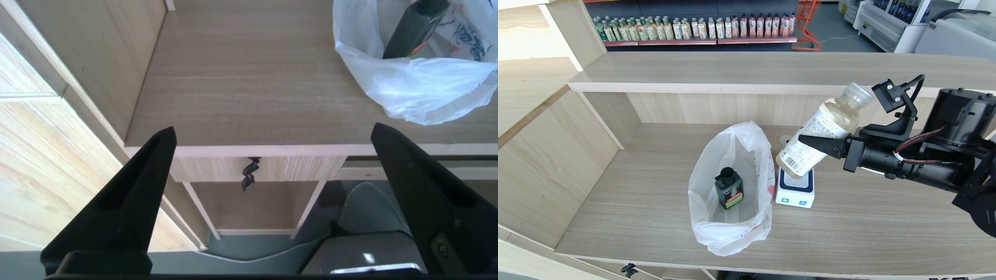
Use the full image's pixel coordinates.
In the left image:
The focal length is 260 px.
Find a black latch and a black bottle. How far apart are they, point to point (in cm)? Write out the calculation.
Black latch: pixel (249, 172), depth ≈ 35.6 cm
Black bottle: pixel (417, 28), depth ≈ 32.0 cm
Difference across the image ≈ 28.1 cm
Depth difference = 35.6 − 32.0 = 3.6 cm
Total distance = √(difference across the image² + depth difference²) = √(28.1² + 3.6²) = 28.3 cm
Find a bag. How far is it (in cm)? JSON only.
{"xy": [421, 88], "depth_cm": 29.6}
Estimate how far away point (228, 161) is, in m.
0.38
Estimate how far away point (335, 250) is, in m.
0.85
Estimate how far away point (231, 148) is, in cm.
31.9
